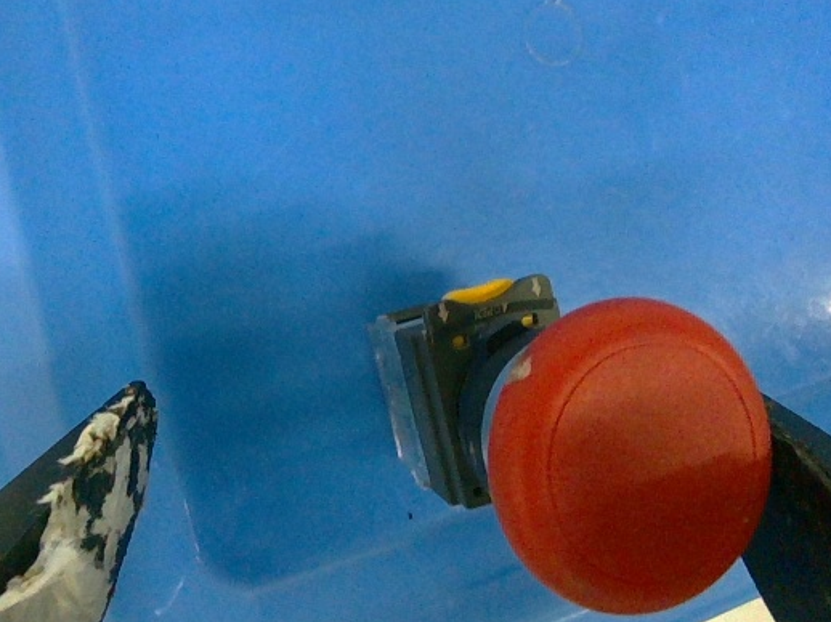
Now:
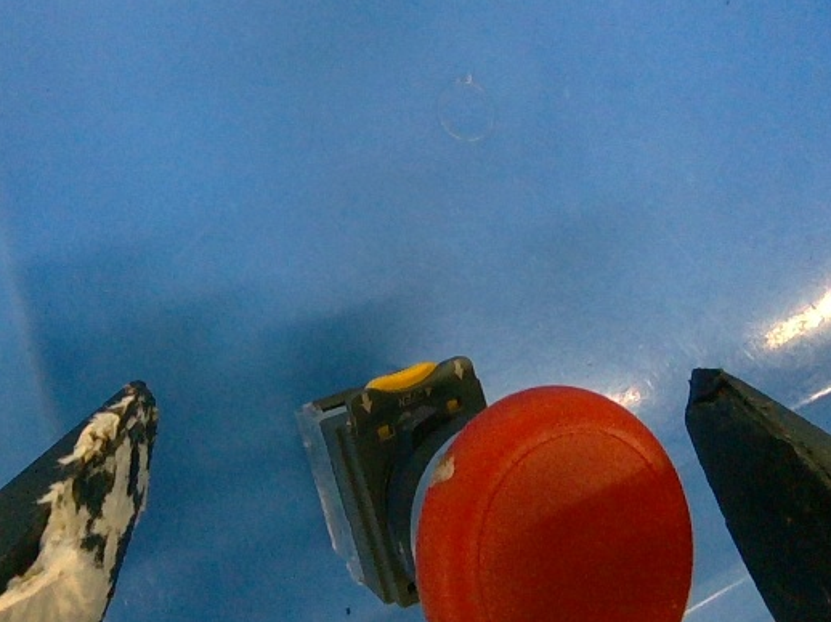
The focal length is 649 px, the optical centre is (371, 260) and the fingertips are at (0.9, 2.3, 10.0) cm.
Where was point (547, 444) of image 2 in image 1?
[626, 351]
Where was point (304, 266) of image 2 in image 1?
[384, 186]
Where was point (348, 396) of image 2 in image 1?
[425, 307]
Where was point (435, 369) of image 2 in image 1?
[512, 285]
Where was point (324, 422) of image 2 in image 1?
[399, 332]
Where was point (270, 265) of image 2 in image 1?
[352, 182]
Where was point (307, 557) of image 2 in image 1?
[373, 464]
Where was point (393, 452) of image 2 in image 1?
[467, 361]
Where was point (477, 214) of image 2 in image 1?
[557, 141]
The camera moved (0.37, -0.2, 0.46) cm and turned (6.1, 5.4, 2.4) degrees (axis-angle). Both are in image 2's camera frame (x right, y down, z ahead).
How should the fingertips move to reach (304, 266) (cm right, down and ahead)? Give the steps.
In image 1: (384, 186)
Lens distortion: small
Without the rotation = (384, 186) rotated by (-6.1, -5.4, -2.4) degrees = (321, 256)
Parallax in x = 321 - 304 = 17 px
Pixels from centre = 321 - 371 = -50 px
Depth = (focal length * move right - pixels from centre * move ahead) / parallax = (649 * 0.37 - (-50) * 0.46) / 17 = (240.13 - (-23)) / 17 = 263.13 / 17 = 15.5 cm
Right of the camera = (x - centre x) * depth / focal length = (304 - 371) * 15.5 / 649 = -1.6 cm
Down from the camera = (y - centre y) * depth / focal length = (266 - 260) * 15.5 / 649 = 0.1 cm
Offset = (right, down, depth) - fingertips = (-1.6, 0.1, 15.5) - (0.9, 2.3, 10.0) = (-2.5, -2.2, 5.5) cm
Would the fingertips close on that exact spot? no
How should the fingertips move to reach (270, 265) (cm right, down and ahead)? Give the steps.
In image 1: (352, 182)
Lens distortion: small
Without the rotation = (352, 182) rotated by (-6.1, -5.4, -2.4) degrees = (289, 253)
Parallax in x = 289 - 270 = 19 px
Pixels from centre = 289 - 371 = -82 px
Depth = (focal length * move right - pixels from centre * move ahead) / parallax = (649 * 0.37 - (-82) * 0.46) / 19 = (240.13 - (-37.72)) / 19 = 277.85 / 19 = 14.6 cm
Right of the camera = (x - centre x) * depth / focal length = (270 - 371) * 14.6 / 649 = -2.3 cm
Down from the camera = (y - centre y) * depth / focal length = (265 - 260) * 14.6 / 649 = 0.1 cm
Offset = (right, down, depth) - fingertips = (-2.3, 0.1, 14.6) - (0.9, 2.3, 10.0) = (-3.2, -2.2, 4.6) cm
Would the fingertips close on that exact spot? no
